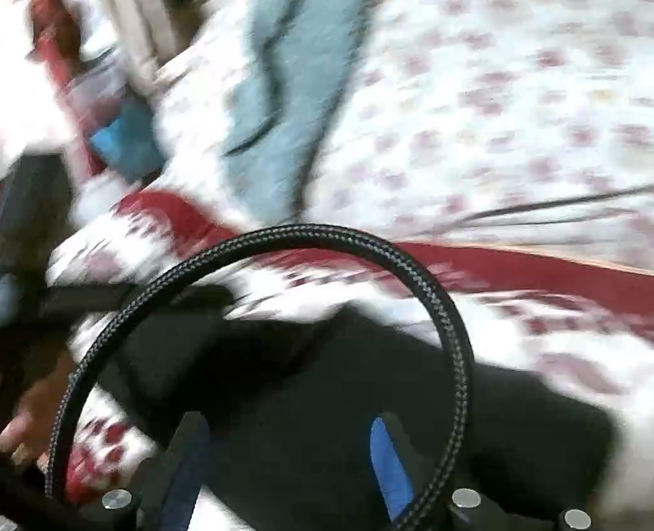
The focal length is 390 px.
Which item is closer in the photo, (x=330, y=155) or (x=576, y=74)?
(x=576, y=74)

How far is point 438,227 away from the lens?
471 millimetres

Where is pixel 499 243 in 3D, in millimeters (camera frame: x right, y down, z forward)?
(199, -30, 421)

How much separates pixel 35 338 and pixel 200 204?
0.690 metres

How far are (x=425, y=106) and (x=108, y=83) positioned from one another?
1.002 metres

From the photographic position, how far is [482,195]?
419mm

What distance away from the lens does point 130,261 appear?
0.697m

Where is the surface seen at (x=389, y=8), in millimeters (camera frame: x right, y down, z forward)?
(98, -368, 466)

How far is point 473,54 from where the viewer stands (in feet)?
1.364

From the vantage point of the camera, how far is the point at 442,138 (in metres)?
0.452

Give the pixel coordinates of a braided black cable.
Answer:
(447, 318)

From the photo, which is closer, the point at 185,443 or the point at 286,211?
the point at 185,443

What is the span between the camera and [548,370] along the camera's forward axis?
22.4 centimetres

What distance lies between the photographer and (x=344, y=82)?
54.8 centimetres

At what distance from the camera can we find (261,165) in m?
0.661

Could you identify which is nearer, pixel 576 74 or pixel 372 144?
pixel 576 74

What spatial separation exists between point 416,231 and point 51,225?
0.412 m

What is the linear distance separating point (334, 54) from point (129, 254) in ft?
1.721
